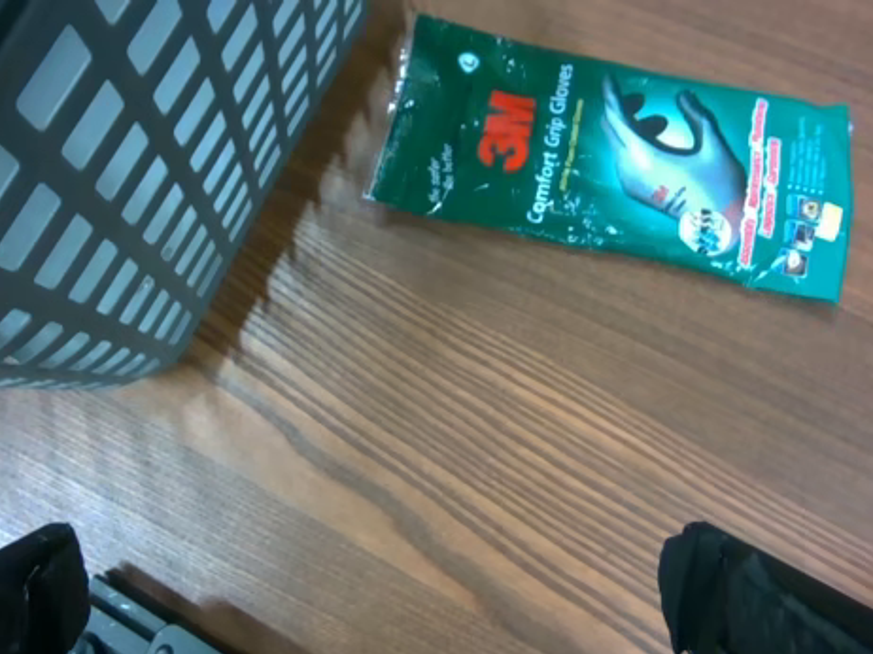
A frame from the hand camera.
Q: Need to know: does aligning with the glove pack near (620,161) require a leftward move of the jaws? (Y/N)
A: N
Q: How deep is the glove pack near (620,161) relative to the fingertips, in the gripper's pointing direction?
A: 32.2 centimetres
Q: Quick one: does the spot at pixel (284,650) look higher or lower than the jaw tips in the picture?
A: lower
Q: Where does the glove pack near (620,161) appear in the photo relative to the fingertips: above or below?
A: above
